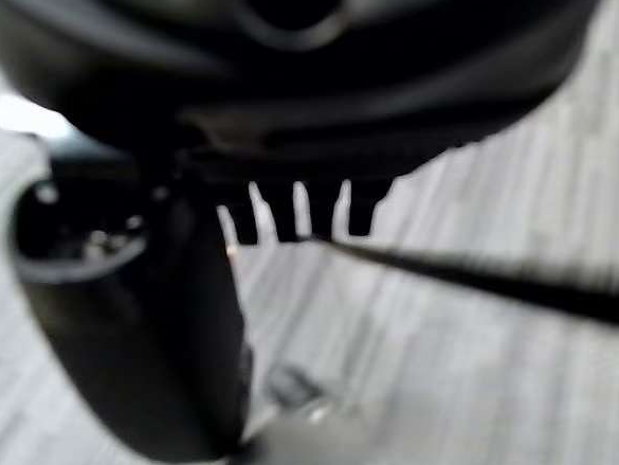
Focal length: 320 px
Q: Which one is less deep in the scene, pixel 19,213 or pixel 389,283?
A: Pixel 19,213
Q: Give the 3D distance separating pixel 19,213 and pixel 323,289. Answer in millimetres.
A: 612 mm
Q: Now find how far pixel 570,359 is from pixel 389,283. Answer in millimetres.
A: 358 mm
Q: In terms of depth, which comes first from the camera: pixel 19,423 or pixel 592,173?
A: Pixel 19,423
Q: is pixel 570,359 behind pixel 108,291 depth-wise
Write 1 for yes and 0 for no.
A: 1
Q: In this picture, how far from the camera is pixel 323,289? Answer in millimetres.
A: 660 mm
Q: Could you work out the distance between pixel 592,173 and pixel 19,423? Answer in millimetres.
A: 1327 mm
